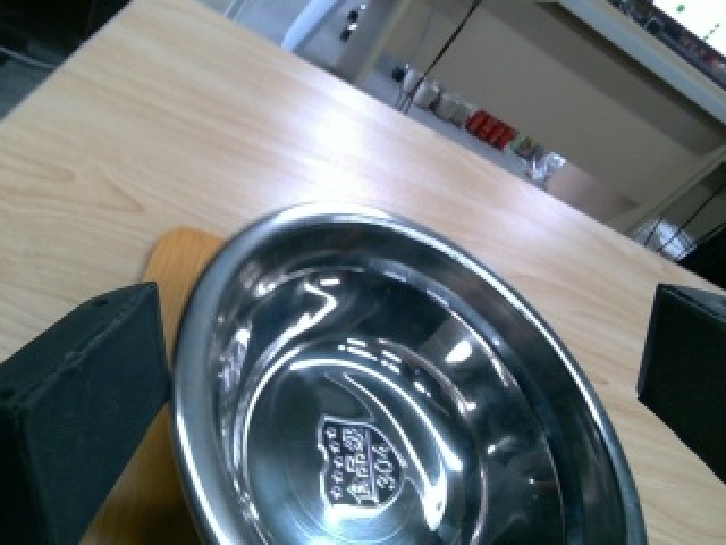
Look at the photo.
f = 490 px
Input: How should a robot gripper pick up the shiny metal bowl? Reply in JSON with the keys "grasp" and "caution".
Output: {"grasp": "Pinch the rim with one finger inside and one outside, then lift slowly", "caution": "The smooth metal can slip, so keep a firm grip and avoid tilting it suddenly"}
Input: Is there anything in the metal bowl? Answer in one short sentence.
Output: No, the bowl looks empty, with only reflections and a stamped mark showing inside it.
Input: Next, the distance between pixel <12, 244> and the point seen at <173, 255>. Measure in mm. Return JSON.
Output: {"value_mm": 48}
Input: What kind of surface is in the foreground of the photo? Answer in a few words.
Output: A light wood-grain tabletop
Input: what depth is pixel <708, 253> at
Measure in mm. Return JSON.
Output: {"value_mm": 1429}
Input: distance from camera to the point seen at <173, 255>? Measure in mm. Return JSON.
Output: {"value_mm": 174}
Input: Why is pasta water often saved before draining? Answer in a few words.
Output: Its starch helps thicken sauces
